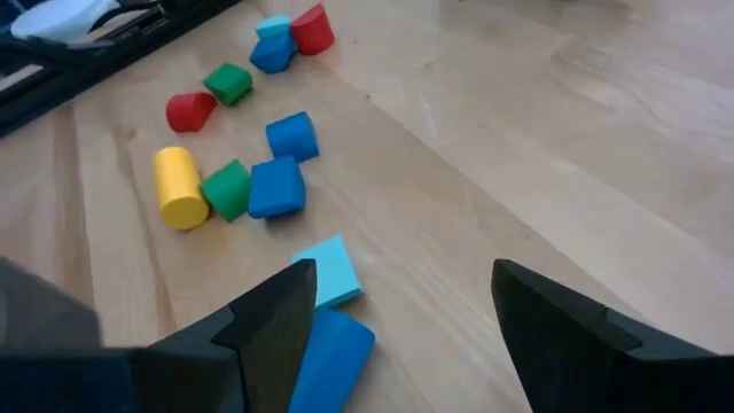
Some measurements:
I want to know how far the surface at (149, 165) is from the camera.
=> approx. 31.4 centimetres
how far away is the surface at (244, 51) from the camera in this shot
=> approx. 38.9 centimetres
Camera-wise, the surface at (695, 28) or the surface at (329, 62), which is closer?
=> the surface at (695, 28)
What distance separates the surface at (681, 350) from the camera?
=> approx. 5.7 centimetres
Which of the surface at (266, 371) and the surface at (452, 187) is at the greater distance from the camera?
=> the surface at (452, 187)
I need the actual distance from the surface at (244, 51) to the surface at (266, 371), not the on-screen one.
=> approx. 39.2 centimetres
